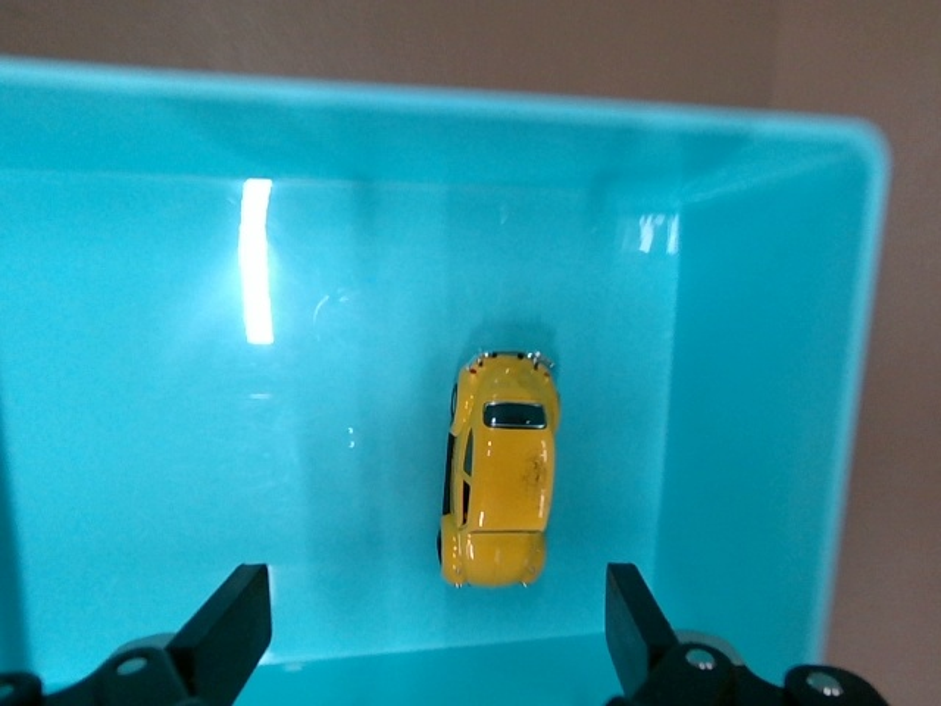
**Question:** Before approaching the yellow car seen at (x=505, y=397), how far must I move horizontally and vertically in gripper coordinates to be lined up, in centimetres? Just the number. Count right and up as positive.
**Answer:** [2.1, 4.4]

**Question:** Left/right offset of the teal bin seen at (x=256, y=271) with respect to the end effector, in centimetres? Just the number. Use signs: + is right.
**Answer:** -7.5

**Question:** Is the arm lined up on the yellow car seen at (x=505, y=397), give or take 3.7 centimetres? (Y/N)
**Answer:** N

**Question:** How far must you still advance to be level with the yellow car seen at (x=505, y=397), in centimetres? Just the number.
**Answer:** 4.7

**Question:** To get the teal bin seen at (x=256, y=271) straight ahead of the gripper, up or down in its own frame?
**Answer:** up

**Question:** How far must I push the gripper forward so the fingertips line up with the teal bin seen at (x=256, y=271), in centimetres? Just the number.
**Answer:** 6.6

